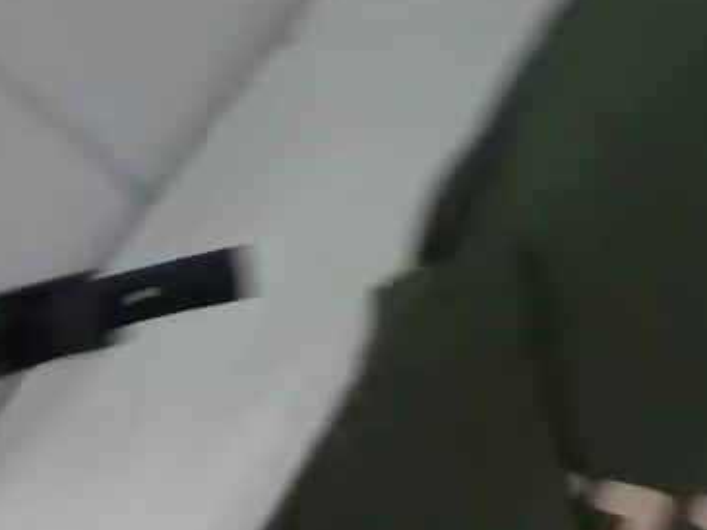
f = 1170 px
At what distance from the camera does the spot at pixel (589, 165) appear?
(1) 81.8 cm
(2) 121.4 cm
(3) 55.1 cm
(3) 55.1 cm

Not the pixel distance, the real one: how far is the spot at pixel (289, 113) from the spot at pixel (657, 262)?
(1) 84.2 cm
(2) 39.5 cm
(2) 39.5 cm

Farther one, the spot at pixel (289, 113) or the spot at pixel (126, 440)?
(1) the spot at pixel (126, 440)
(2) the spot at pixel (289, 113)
(2) the spot at pixel (289, 113)

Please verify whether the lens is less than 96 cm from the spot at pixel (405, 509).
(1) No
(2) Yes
(2) Yes

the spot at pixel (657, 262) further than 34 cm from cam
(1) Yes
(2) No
(1) Yes

